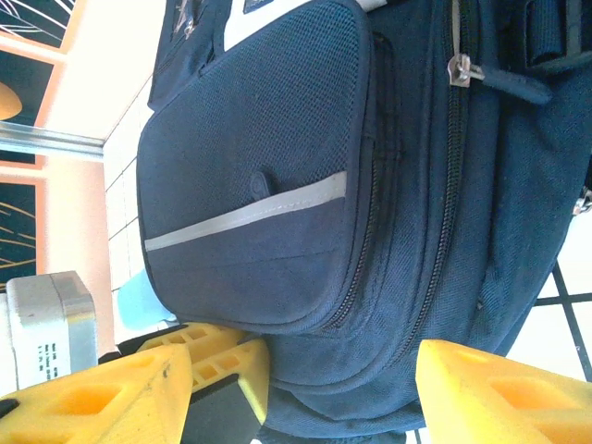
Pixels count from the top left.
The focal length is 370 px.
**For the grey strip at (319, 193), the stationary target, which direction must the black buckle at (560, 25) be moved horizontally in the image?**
left

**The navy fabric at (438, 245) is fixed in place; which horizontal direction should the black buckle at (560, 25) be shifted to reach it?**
left

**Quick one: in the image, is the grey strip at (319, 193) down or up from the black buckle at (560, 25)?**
down

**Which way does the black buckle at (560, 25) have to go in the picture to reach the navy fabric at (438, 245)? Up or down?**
down

